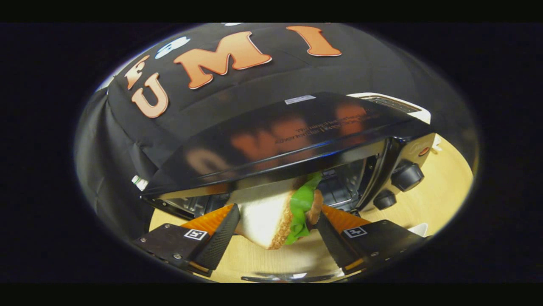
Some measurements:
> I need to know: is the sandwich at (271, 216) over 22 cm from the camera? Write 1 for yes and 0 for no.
0
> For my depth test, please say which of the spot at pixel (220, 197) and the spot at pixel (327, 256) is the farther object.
the spot at pixel (220, 197)
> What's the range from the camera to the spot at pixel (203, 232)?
7.5 cm
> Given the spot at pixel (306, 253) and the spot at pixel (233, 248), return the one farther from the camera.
the spot at pixel (233, 248)
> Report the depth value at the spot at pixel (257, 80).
45.6 cm
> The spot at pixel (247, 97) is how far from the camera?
51.8 cm
